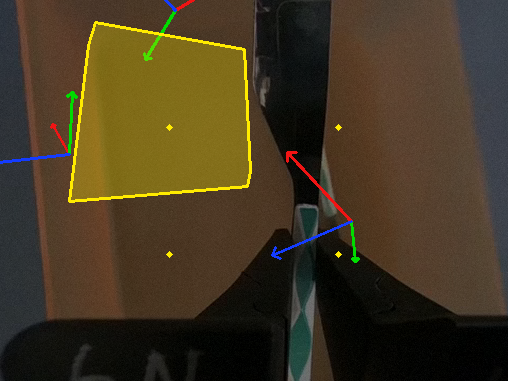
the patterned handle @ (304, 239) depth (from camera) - 9.7cm
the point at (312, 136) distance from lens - 9.3cm
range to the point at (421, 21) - 22.5cm
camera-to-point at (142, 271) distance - 19.3cm
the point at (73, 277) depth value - 18.3cm
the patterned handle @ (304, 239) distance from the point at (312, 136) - 2.9cm
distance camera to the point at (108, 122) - 19.6cm
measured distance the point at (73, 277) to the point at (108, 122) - 8.5cm
